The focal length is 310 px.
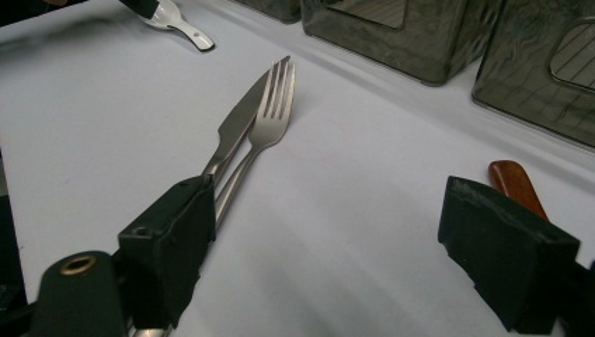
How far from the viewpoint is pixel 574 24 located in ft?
0.461

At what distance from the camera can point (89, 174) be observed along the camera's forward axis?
0.651 ft

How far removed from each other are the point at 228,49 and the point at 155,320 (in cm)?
27.4

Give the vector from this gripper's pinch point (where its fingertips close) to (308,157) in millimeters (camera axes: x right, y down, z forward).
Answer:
(-2, -13, 71)

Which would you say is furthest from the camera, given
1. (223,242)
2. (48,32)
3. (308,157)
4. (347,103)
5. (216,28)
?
(48,32)

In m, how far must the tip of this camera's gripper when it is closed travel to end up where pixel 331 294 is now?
0.049

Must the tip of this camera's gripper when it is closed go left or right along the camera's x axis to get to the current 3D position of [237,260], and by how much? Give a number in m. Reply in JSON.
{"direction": "left", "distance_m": 0.037}

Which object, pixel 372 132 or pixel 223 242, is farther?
pixel 372 132

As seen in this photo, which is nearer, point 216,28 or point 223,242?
point 223,242

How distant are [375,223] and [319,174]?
0.043 m

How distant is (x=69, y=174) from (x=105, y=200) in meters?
0.044

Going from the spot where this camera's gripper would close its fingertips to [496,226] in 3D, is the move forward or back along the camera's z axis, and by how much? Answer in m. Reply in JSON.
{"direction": "back", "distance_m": 0.041}

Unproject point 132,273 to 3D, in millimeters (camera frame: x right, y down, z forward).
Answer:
(-34, 21, 62)

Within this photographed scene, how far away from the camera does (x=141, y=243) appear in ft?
0.199

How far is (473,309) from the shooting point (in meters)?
0.117

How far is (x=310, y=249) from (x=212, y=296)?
1.91 inches

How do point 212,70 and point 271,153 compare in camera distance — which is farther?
point 212,70

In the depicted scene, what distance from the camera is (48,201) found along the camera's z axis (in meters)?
0.187

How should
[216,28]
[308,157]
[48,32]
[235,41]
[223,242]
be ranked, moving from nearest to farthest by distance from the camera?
1. [223,242]
2. [308,157]
3. [235,41]
4. [216,28]
5. [48,32]

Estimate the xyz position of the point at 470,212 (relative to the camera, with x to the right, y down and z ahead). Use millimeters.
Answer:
(46, 12, 81)

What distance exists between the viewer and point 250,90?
0.228 metres

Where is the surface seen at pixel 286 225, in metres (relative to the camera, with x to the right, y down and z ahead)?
(-0.005, 0.029, 0.154)

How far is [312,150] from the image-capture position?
0.614 feet

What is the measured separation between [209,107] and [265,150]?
0.071 metres

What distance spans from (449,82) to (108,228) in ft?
0.776

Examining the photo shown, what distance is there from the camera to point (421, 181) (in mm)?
161

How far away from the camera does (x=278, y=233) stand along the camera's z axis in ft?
0.496
